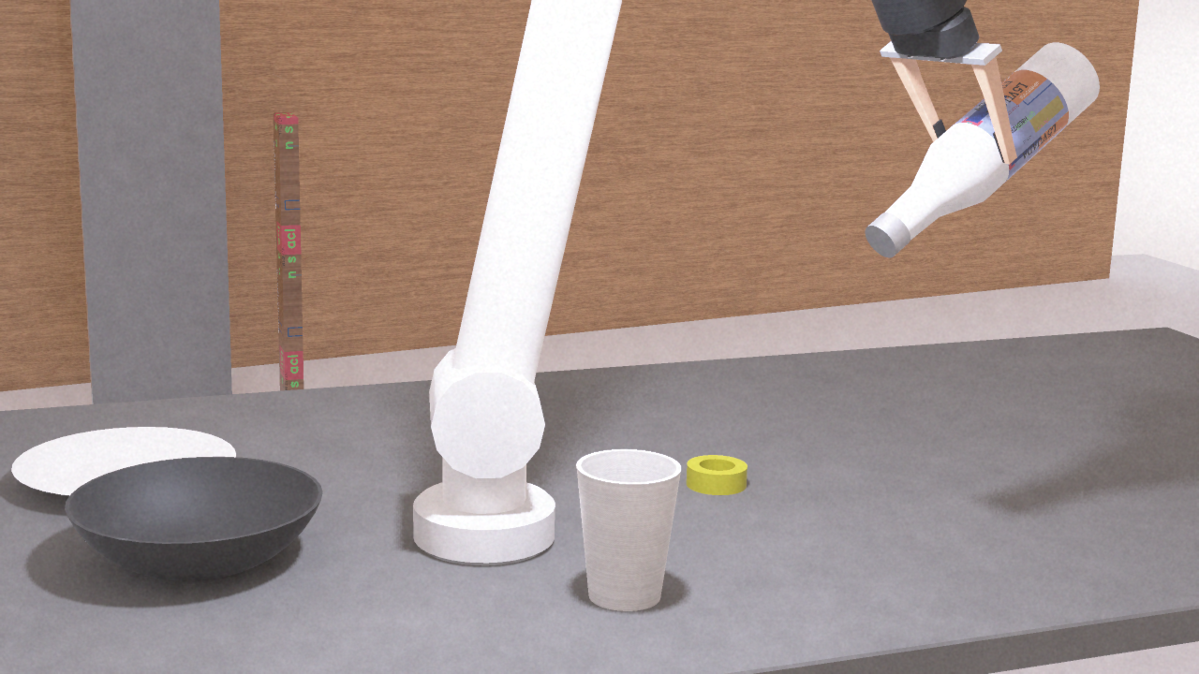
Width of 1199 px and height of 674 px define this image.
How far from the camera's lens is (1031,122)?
122.8cm

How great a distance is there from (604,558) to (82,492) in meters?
0.41

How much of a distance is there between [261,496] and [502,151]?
0.35 m

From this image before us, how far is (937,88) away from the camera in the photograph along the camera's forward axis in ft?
19.73

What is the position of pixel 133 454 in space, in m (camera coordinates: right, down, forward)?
(-0.421, 0.106, 1.438)

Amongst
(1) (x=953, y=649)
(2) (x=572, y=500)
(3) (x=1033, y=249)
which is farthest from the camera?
(3) (x=1033, y=249)

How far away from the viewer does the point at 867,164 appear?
5.95m

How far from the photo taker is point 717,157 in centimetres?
563.2

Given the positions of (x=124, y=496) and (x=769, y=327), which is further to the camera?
(x=769, y=327)

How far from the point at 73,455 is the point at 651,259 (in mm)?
4256

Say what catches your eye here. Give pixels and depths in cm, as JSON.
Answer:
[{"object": "bottle", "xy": [974, 149], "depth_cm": 120.9}, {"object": "cup", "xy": [627, 524], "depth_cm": 112.5}]

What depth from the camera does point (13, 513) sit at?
1304 mm

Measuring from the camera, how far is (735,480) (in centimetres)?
139.1

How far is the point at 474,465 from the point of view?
120.9cm

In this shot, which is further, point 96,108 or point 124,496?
point 96,108

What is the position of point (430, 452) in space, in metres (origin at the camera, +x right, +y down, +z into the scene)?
(-0.157, 0.108, 1.482)

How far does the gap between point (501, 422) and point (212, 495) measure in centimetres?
26.2

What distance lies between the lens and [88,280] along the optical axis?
4309 mm
